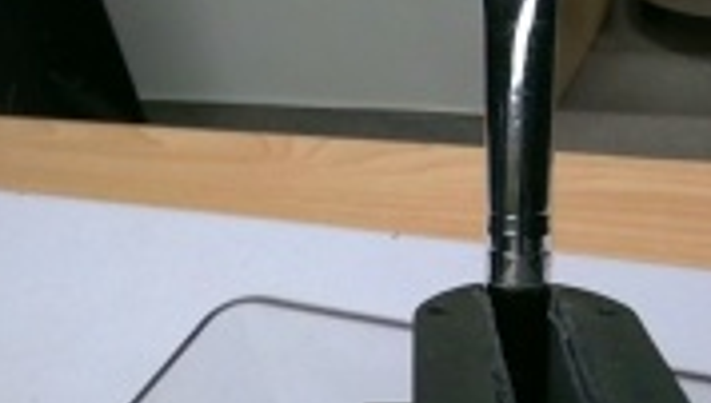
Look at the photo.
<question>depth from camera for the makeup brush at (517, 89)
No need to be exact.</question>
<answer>0.08m.</answer>
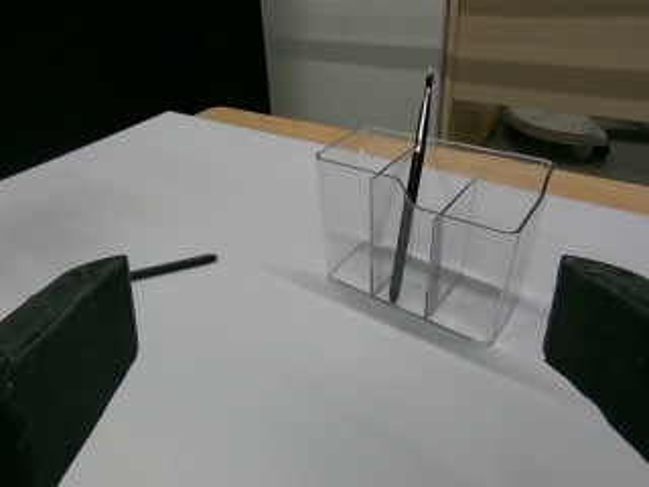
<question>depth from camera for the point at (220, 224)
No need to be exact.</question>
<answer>0.41m.</answer>
